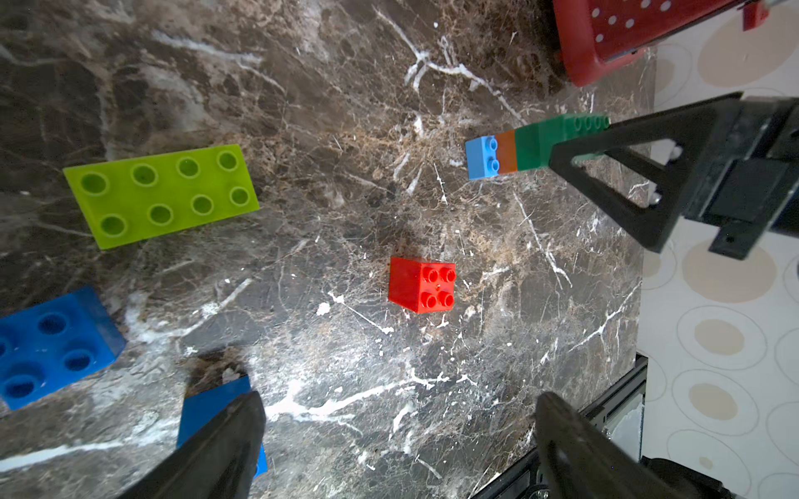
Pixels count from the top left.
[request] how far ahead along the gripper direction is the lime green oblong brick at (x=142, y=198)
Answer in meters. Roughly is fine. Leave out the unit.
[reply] 0.05
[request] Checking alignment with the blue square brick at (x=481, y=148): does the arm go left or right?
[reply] right
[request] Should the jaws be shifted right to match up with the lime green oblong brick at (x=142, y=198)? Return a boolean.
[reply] false
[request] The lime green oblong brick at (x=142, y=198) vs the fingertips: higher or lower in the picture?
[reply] higher
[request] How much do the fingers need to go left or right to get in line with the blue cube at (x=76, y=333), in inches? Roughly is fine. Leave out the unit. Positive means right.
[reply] -5
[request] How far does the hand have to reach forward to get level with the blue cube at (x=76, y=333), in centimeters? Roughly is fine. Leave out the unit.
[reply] 2
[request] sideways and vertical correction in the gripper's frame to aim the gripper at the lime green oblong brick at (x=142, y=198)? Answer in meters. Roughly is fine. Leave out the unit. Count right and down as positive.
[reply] (-0.11, -0.05)
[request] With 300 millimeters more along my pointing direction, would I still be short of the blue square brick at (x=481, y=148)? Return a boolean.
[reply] false
